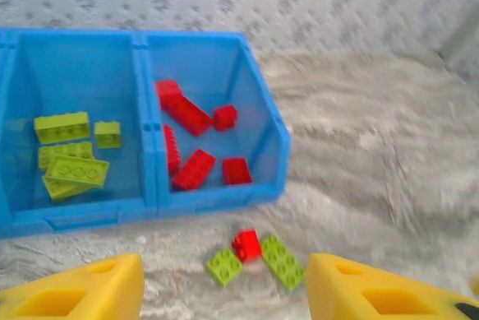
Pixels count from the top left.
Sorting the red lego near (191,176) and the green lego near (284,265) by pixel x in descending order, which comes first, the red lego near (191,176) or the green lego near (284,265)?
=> the green lego
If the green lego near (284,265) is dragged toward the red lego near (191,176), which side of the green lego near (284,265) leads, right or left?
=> left
